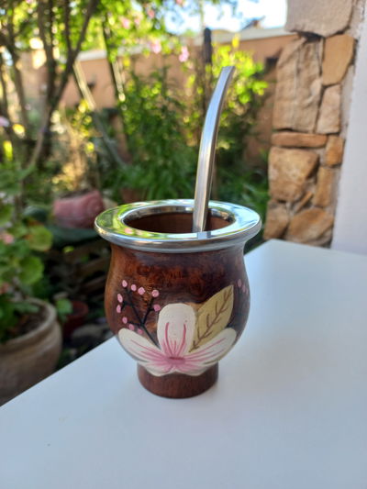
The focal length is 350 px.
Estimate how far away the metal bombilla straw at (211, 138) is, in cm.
21.7
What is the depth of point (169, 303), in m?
0.164
